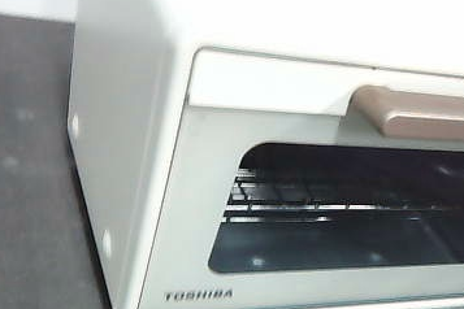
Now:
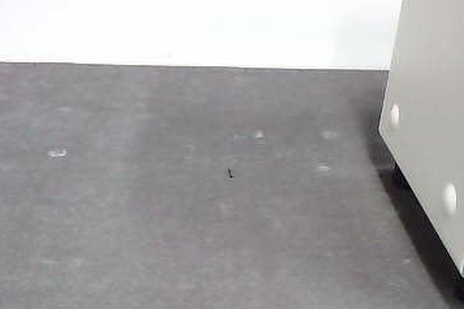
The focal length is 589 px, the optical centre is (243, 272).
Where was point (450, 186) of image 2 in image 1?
[108, 234]
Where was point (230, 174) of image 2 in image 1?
out of view
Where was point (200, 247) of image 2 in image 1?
out of view
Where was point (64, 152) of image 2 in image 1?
out of view
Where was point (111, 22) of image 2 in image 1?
out of view
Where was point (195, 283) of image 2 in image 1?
out of view
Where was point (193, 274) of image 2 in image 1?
out of view
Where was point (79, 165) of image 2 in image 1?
out of view
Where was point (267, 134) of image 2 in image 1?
out of view
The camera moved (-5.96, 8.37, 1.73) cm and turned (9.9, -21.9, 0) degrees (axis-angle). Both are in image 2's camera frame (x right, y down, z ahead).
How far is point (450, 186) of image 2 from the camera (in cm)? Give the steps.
Same point in image 1: (108, 234)
Lens distortion: small
Corrected for the turn = (108, 234) rotated by (-9.9, 21.9, 0) degrees = (337, 337)
Parallax in y = 337 - 186 = 151 px
Pixels from centre = 337 - 272 = 65 px
Depth = (focal length * move down - pixels from centre * move ahead) / parallax = (589 * 8.37 - 65 * 1.73) / 151 = (4929.93 - 112.45) / 151 = 4817.48 / 151 = 31.9 cm
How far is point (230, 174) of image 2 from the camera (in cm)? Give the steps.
Same point in image 1: out of view, so can't triangulate
Estimated depth ≈ 46.5 cm
